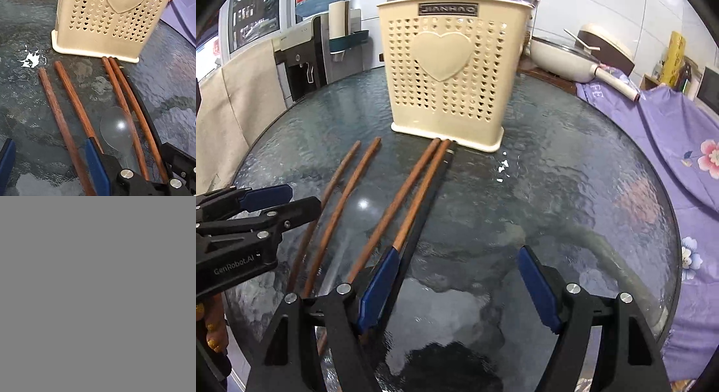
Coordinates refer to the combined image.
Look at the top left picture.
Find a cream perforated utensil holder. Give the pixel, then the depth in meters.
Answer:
(114, 0), 0.174 meters

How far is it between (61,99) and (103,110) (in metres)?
0.044

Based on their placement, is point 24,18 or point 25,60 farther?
point 24,18

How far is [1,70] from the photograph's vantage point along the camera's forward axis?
16.6 centimetres

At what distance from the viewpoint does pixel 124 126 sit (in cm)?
15.4

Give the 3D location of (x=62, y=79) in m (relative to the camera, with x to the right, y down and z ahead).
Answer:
(-0.038, -0.020, 0.181)

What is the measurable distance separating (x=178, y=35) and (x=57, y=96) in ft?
1.614

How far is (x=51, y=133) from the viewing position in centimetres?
14.0

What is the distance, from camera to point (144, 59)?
285mm

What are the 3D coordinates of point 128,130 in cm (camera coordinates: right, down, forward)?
(2.9, 2.9, 15.6)

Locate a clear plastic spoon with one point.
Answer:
(116, 127)

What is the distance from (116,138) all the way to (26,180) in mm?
82

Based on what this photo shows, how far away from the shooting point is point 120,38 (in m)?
0.219

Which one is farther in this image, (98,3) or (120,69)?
(120,69)

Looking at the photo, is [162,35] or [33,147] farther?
[162,35]

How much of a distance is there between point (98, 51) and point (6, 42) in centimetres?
12.6

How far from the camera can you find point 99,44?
22.2 cm

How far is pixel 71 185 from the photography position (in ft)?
0.385

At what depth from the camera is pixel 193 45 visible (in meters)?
0.488
